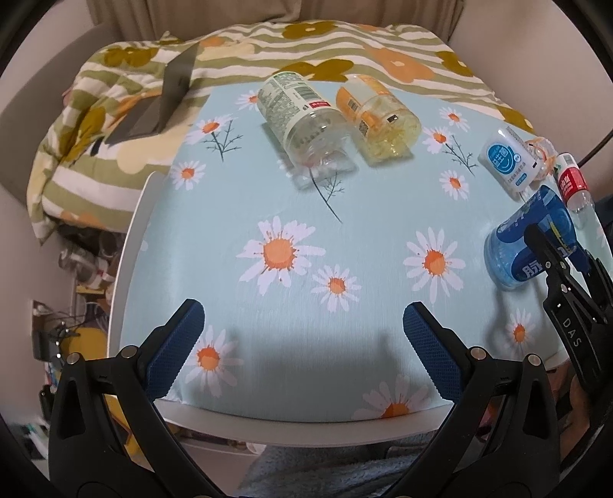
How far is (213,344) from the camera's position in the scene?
154 millimetres

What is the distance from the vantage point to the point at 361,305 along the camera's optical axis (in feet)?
0.553

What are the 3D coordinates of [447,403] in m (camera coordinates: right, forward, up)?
(0.115, 0.127, -0.136)

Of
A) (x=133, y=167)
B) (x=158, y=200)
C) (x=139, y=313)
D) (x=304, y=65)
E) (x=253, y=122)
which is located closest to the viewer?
(x=139, y=313)

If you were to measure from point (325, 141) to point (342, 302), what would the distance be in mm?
132

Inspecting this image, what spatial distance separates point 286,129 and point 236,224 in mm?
90

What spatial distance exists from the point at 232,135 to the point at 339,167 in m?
0.126

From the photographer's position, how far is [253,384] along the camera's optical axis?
0.466 ft

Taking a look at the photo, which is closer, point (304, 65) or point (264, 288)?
point (264, 288)

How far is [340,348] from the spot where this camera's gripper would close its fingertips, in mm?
59

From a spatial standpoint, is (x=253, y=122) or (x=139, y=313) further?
(x=253, y=122)

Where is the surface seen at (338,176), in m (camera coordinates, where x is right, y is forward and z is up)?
(0.031, 0.217, 0.055)

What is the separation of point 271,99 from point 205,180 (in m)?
0.101

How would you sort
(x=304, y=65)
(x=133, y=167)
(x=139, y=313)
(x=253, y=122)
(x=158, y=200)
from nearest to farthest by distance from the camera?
1. (x=139, y=313)
2. (x=158, y=200)
3. (x=253, y=122)
4. (x=133, y=167)
5. (x=304, y=65)

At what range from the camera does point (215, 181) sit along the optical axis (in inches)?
8.49

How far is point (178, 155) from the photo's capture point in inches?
9.05

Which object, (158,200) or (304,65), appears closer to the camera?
(158,200)

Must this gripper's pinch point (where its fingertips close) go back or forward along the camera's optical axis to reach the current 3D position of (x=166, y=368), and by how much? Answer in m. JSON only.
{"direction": "back", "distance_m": 0.063}

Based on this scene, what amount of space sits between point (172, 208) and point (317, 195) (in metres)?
0.137

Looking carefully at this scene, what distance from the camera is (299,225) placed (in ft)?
0.644

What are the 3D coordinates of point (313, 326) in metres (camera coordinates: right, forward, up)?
(0.006, 0.162, -0.066)

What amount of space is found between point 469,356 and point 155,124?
2.505 feet

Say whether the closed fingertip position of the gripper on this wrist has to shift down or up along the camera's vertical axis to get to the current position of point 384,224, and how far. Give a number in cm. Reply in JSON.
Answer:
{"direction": "up", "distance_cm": 4.4}

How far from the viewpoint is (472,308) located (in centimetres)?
16.2

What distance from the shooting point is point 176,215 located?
0.641 ft

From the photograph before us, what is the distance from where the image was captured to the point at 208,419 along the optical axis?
0.122m

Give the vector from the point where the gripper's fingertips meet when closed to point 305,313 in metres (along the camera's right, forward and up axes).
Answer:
(0.001, 0.036, -0.022)
